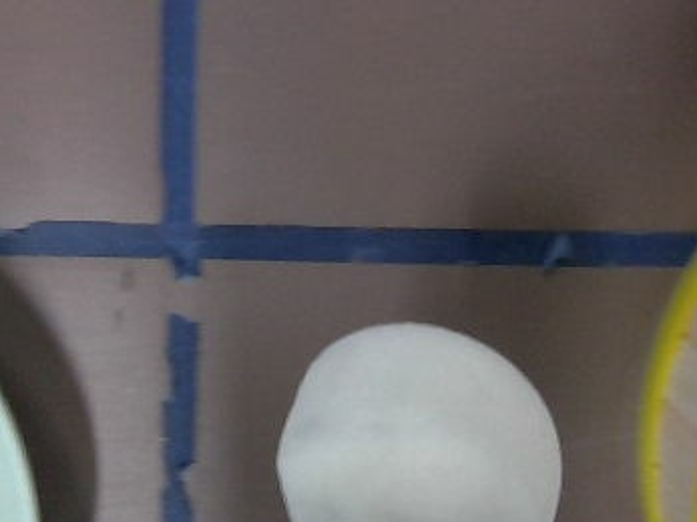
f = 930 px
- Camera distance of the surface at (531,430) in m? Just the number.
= 0.165
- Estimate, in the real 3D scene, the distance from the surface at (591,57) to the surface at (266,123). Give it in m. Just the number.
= 0.090
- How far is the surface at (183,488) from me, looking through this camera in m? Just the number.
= 0.275
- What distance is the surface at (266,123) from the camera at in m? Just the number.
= 0.261
